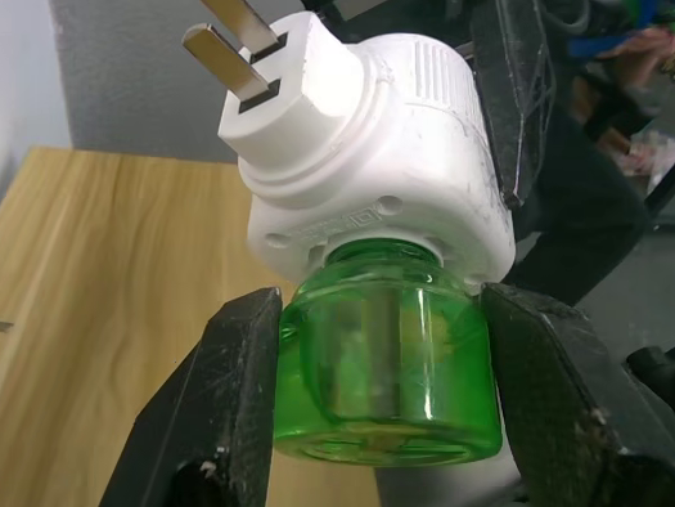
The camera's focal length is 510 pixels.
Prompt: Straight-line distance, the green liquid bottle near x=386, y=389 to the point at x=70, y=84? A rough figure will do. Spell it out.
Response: Seven hundred thirty-eight millimetres.

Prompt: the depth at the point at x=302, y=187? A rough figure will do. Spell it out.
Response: Ninety-three millimetres.

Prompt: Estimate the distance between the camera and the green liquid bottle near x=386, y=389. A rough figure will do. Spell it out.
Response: Eighty-three millimetres.

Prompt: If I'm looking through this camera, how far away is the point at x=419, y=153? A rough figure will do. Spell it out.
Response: Ninety-three millimetres.

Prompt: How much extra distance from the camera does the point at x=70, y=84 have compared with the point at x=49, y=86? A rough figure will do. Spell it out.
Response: One hundred fourteen millimetres.

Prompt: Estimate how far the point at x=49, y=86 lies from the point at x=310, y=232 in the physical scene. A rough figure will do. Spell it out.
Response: Five hundred eighty-eight millimetres.

